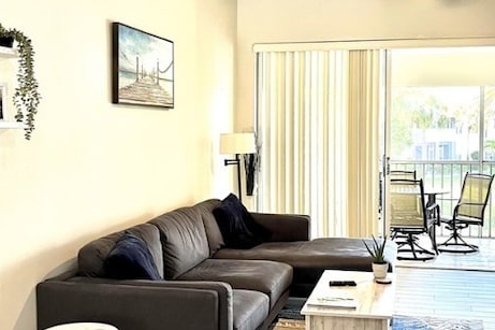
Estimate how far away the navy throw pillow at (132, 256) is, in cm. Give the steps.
Edge pixels: (102, 267), (157, 267)
True size ≈ 29.3 cm
Size in pixels = 157 - 102 = 55 px
Focal length ≈ 650 px
Depth = focal length × true size / size in pixels = 650 × 29.3 / 55 = 346.3 cm
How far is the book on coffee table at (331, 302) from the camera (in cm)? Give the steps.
Edge pixels: (307, 301), (357, 304)
True size ≈ 27.6 cm
Size in pixels = √((357 - 307)² + (304 - 301)²) = 50 px
Depth = focal length × true size / size in pixels = 650 × 27.6 / 50 = 358.8 cm
